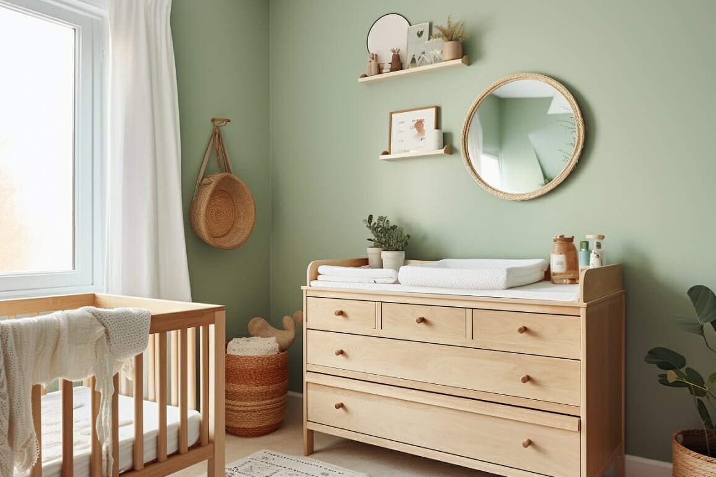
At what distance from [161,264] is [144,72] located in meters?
0.84

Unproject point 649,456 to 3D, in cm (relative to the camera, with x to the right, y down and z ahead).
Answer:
(114, 85, 227)

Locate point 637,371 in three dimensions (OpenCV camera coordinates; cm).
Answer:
(110, 53, 228)

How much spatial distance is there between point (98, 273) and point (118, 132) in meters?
0.62

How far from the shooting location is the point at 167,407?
1.97m

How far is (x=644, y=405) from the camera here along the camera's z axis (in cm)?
227

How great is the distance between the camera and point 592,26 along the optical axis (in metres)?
2.35

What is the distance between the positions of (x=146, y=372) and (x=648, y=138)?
2.21 meters

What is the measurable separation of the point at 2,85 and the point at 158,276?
960mm

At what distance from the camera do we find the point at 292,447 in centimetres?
264

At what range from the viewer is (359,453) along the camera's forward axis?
255cm

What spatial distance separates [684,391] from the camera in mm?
2196

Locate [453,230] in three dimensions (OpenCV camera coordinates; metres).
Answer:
(0.44, -0.04, 2.69)

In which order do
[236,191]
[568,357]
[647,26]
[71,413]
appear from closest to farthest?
[71,413] < [568,357] < [647,26] < [236,191]

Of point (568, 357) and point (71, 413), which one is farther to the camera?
point (568, 357)

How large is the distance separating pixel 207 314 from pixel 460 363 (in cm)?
91

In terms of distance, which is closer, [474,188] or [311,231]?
[474,188]

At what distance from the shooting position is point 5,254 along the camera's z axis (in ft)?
7.30

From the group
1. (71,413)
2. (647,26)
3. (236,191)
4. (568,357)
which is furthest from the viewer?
(236,191)

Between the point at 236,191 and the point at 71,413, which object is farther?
the point at 236,191

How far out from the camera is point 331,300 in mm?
2425

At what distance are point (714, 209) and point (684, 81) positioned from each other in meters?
0.49

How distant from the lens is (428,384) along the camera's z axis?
218 centimetres
